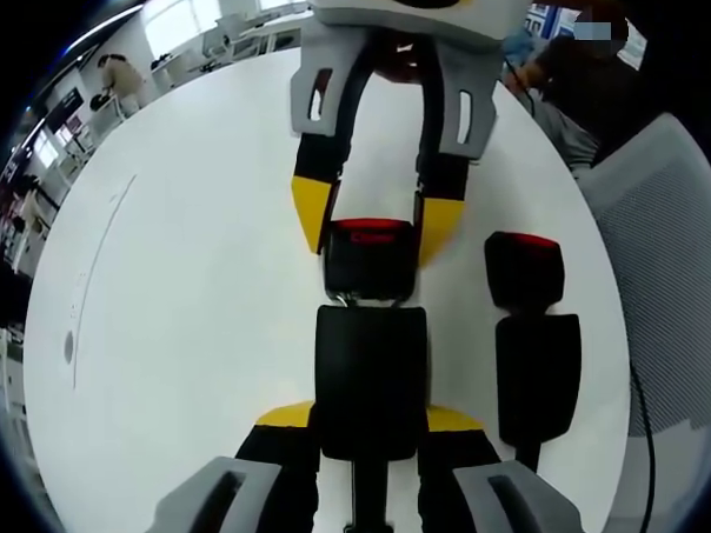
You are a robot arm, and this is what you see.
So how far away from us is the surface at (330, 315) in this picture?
Roughly 11.2 centimetres from the viewpoint.
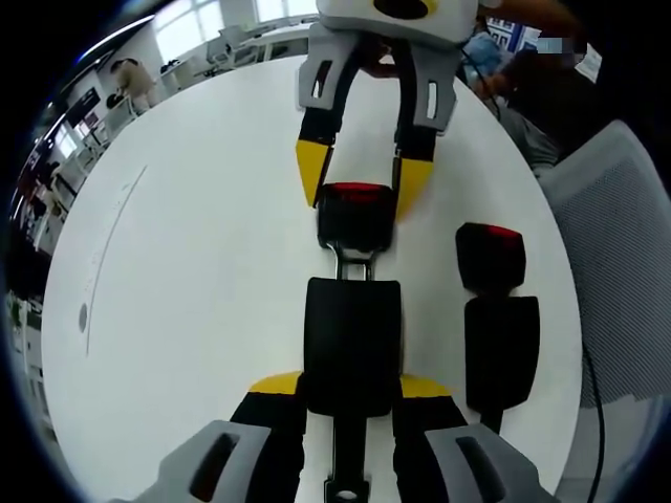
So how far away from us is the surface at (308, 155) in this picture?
Roughly 13.4 centimetres from the viewpoint.
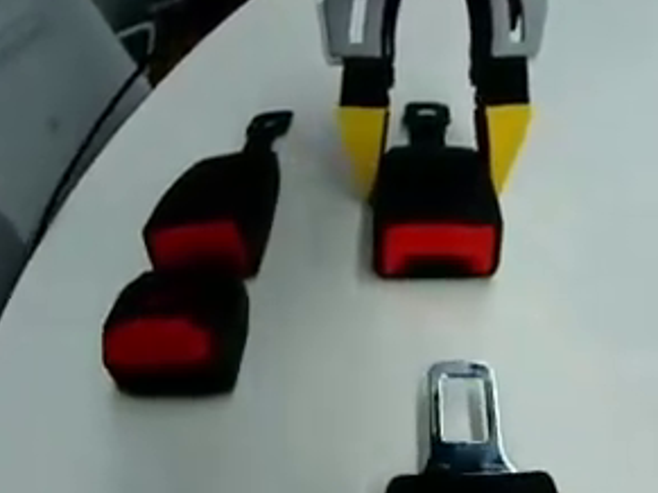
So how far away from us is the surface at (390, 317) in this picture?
Roughly 18.6 centimetres from the viewpoint.
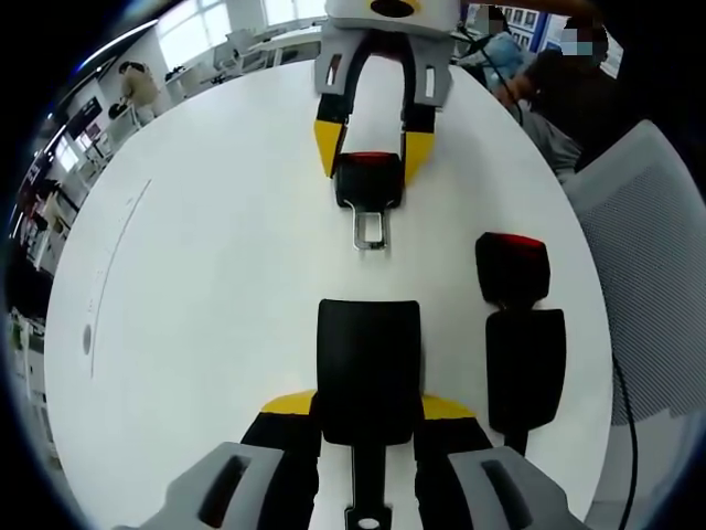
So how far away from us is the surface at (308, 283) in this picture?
Roughly 15.1 centimetres from the viewpoint.
